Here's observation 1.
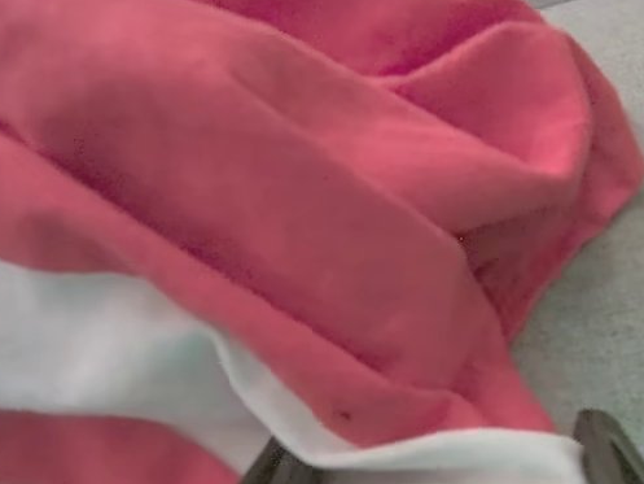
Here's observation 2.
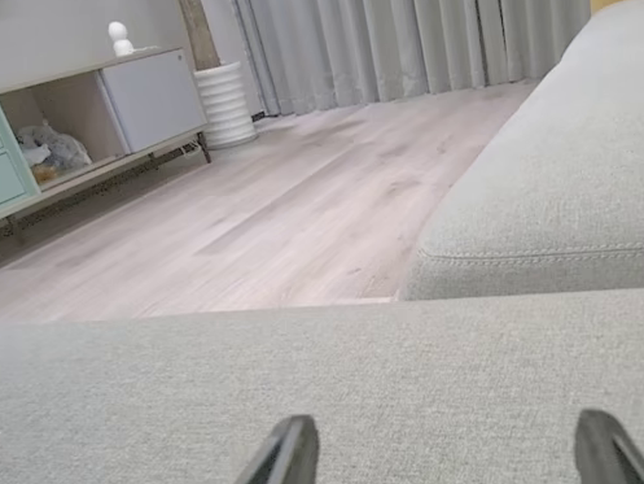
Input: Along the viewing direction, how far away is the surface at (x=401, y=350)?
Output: 11.7 in.
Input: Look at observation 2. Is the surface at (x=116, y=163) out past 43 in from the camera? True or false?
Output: True.
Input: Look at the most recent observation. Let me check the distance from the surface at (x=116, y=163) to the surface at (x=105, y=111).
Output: 7.6 in.
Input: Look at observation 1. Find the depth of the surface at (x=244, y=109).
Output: 3.7 in.
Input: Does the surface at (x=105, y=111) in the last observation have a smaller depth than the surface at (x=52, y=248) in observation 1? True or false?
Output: False.
